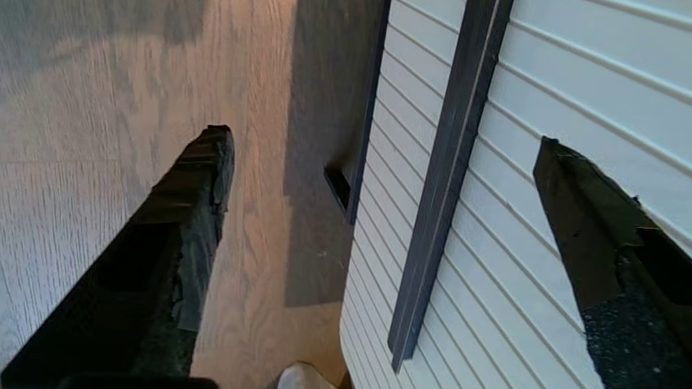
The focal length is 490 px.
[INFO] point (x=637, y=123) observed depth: 0.18 m
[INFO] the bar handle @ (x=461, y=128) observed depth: 0.28 m
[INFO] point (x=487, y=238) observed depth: 0.28 m
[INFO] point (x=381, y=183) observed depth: 0.43 m
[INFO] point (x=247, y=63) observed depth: 0.51 m
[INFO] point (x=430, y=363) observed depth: 0.35 m
